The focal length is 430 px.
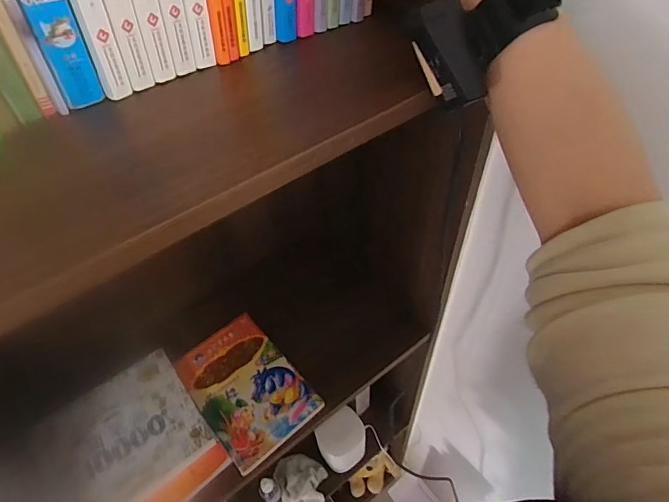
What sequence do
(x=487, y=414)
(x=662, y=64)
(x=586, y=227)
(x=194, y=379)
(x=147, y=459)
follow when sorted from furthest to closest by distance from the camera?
(x=487, y=414)
(x=194, y=379)
(x=147, y=459)
(x=662, y=64)
(x=586, y=227)

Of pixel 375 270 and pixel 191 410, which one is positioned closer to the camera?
pixel 191 410

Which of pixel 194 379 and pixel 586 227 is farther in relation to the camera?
pixel 194 379

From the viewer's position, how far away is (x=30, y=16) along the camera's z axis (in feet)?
0.878

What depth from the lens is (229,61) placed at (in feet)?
1.160

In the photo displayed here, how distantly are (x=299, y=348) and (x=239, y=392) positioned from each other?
0.784 feet

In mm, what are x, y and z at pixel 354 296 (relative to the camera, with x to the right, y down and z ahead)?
(38, 84, 784)

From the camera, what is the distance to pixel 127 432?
0.558 metres

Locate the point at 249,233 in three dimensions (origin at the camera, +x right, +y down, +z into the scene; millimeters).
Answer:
(-161, -34, 812)

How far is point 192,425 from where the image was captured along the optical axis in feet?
1.881

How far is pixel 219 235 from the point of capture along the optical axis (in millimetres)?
812

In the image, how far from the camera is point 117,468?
0.521m

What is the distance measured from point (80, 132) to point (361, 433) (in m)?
0.773

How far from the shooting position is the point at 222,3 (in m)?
0.323

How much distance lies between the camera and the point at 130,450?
544 mm

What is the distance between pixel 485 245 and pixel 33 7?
48.1cm

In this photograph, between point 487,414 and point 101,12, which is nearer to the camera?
point 101,12

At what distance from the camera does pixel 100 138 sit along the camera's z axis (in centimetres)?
32.9

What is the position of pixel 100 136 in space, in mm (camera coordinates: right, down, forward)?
(-180, -88, 329)

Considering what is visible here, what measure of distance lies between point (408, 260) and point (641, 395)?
19.30 inches

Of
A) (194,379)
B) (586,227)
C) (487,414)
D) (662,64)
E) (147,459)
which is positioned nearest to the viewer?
(586,227)

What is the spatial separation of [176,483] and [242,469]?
3.22 inches

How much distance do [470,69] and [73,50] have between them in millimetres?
271
